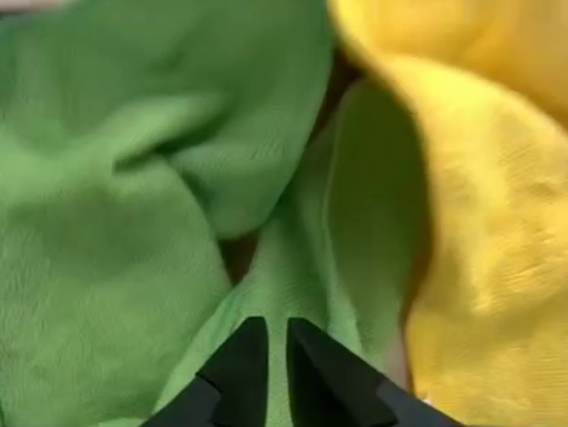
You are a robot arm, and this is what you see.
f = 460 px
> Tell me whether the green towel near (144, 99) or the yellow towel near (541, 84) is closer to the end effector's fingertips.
green towel
